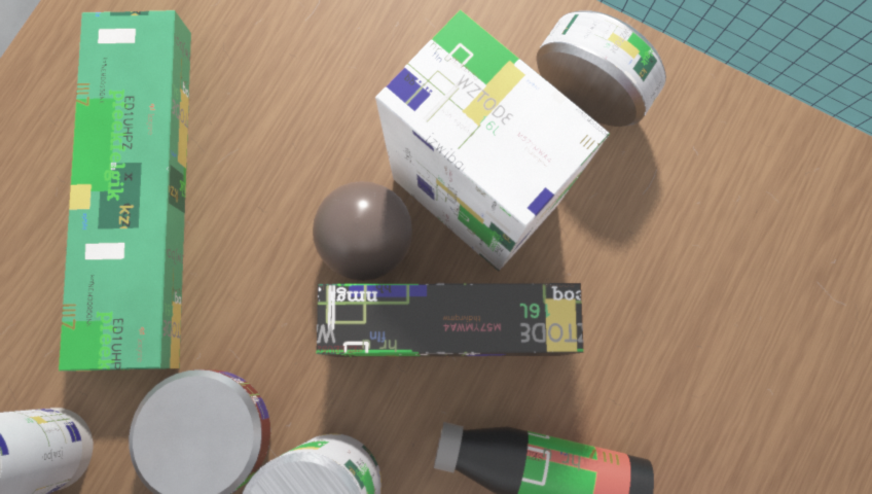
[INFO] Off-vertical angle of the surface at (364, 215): 81°
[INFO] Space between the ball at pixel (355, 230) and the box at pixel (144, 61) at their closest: 10 centimetres
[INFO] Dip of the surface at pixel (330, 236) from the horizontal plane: 37°
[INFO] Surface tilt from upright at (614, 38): 87°
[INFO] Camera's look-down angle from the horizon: 80°
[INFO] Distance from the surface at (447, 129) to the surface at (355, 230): 11 centimetres
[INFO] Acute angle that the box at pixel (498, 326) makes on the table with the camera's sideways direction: 0°
